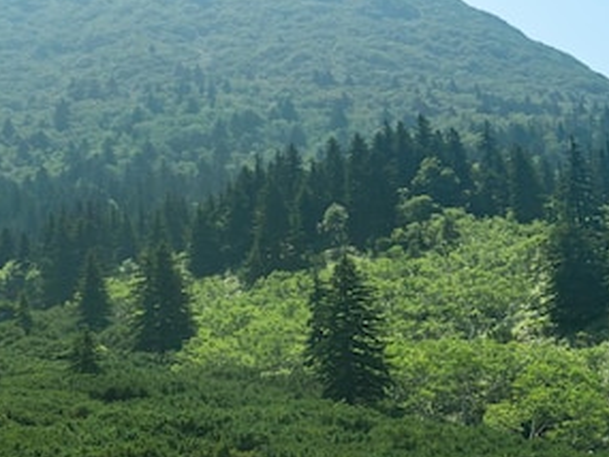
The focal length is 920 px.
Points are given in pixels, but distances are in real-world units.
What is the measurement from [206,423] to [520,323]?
2654 centimetres

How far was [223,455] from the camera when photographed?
29902 millimetres

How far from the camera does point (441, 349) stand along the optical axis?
46.5m

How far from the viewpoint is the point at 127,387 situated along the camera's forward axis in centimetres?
4502

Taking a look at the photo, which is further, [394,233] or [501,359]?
[394,233]

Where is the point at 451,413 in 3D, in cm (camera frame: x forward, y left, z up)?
(4252, -661, -838)

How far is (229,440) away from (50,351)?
34.7 m

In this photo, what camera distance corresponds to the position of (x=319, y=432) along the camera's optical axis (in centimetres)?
3340

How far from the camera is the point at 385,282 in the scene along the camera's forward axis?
2550 inches

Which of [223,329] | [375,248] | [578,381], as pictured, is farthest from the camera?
[375,248]

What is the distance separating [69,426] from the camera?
119 feet

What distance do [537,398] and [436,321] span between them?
747 inches

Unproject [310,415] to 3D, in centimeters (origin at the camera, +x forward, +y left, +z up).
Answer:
(3714, -22, -751)

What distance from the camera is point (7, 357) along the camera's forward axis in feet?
197

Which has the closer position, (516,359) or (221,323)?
(516,359)

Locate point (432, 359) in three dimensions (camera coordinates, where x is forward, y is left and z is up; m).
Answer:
(44.25, -5.98, -6.22)

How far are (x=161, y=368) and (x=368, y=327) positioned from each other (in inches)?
646

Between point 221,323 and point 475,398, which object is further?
point 221,323

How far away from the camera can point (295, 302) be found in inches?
2600

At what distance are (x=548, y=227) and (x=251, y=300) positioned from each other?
79.1 feet

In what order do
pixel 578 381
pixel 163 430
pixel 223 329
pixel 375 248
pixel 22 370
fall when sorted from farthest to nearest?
pixel 375 248
pixel 223 329
pixel 22 370
pixel 578 381
pixel 163 430

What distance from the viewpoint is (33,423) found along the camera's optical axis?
38.3 metres

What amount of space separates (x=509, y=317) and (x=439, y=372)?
16.1 metres
